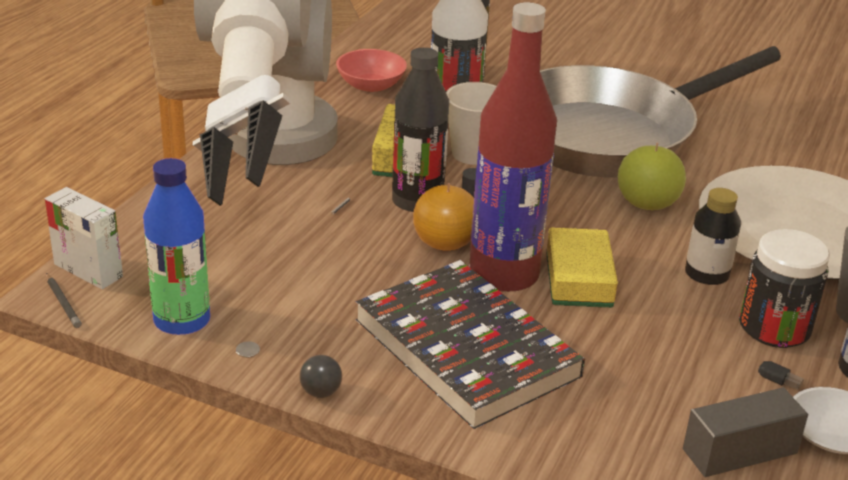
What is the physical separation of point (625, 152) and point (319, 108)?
38.6 cm

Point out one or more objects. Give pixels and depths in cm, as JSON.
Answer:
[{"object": "pencil", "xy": [63, 301], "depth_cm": 124.1}, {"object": "bottle", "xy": [714, 238], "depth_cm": 129.4}]

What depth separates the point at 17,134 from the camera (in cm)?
306.4

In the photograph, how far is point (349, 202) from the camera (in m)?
1.433

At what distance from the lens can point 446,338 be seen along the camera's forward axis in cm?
119.3

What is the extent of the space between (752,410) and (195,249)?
530 mm

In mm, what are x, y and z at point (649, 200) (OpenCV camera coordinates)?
(257, -45, 1413)

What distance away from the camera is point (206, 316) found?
4.030 feet

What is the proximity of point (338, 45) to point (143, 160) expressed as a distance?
1.326 m

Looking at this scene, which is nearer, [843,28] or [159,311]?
[159,311]

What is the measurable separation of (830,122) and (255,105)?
823 millimetres

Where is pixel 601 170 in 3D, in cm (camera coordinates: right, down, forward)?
(21.3, -8.4, 149.2)

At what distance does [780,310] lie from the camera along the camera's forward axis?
3.970ft

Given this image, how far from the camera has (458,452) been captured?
1097 millimetres

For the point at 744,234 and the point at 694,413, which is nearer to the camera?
the point at 694,413

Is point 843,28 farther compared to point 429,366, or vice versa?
point 843,28

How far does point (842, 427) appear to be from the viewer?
1140 mm

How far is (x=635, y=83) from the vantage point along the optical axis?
1645mm
